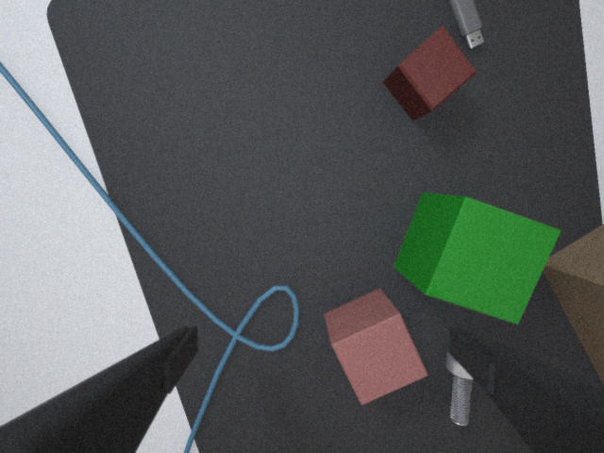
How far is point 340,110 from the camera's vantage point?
0.163 meters

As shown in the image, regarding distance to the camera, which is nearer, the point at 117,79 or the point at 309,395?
the point at 117,79

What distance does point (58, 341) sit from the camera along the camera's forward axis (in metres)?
0.178

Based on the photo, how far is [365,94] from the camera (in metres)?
0.162

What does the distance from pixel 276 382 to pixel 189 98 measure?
16.8 centimetres

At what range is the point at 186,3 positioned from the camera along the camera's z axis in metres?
0.153

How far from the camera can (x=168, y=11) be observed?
6.05 inches

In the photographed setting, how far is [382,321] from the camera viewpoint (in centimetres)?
14.4

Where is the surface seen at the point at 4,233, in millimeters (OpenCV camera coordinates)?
(-162, 4, 168)

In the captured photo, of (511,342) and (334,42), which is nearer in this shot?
(334,42)

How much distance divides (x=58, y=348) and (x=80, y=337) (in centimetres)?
1.5

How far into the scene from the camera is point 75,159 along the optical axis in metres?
0.160

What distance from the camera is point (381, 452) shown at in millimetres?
194

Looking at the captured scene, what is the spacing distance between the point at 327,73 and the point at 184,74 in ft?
0.242

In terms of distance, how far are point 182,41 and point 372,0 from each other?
3.86 inches

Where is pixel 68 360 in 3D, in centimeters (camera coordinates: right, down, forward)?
(-13.6, 7.8, 17.9)

